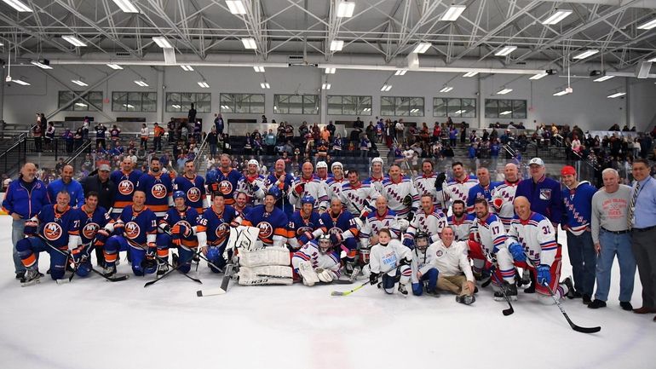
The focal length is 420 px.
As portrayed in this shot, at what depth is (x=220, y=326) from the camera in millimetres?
4230

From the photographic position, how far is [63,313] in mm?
4586

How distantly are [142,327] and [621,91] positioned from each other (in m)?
32.3

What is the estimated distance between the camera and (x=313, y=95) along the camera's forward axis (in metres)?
26.5

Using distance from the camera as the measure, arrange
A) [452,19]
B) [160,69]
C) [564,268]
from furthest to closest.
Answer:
1. [160,69]
2. [452,19]
3. [564,268]

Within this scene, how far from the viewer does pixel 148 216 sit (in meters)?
6.28

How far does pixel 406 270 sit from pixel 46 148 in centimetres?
1565

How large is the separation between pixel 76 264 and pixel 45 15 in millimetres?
18615

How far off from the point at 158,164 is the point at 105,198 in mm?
996

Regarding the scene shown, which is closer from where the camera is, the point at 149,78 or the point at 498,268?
the point at 498,268

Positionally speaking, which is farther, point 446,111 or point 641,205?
point 446,111

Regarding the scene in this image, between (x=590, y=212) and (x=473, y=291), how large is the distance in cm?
173

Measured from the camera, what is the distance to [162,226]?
616cm

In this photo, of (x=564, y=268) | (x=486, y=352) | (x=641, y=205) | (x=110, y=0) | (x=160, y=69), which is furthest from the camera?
(x=160, y=69)

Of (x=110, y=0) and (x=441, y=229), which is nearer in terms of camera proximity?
(x=441, y=229)

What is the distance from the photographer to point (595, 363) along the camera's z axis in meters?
3.46

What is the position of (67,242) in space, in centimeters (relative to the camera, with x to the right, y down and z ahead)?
(-365, 81, 592)

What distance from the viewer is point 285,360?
3.47m

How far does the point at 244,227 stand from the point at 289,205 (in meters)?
1.77

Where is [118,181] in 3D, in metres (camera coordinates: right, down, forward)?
(-3.50, -0.04, 7.07)

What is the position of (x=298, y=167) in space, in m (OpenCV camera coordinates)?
(-0.77, -0.45, 11.12)

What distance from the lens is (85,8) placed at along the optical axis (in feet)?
62.0

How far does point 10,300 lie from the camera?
16.7 ft
